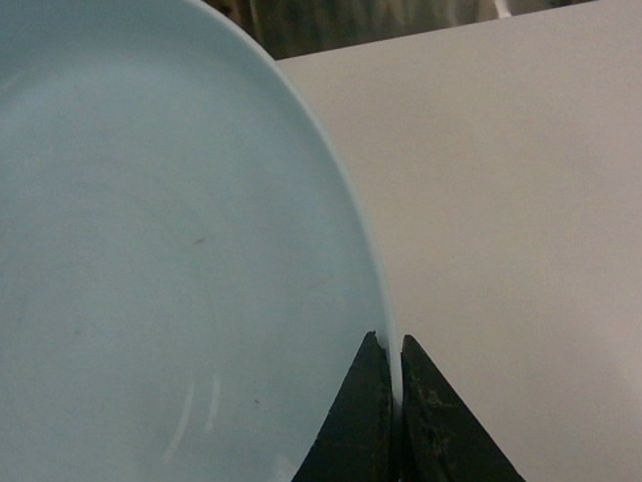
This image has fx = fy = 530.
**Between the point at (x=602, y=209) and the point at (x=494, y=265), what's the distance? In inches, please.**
3.8 in

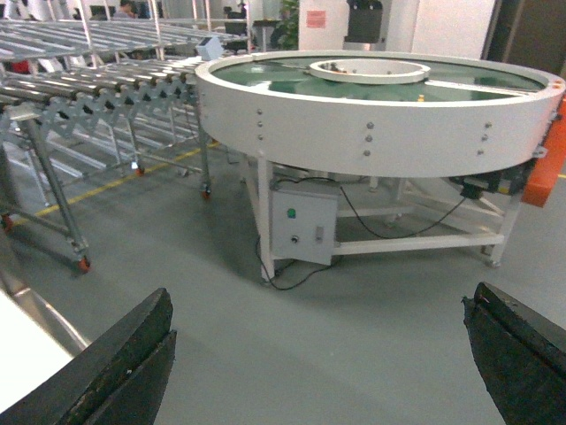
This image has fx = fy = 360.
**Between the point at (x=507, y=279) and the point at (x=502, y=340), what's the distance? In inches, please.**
75.7 in

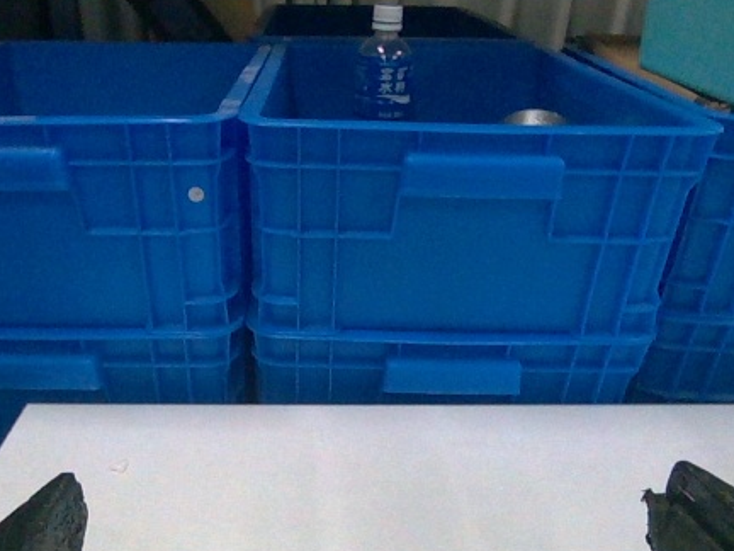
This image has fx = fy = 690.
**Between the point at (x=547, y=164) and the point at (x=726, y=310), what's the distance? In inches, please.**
9.1 in

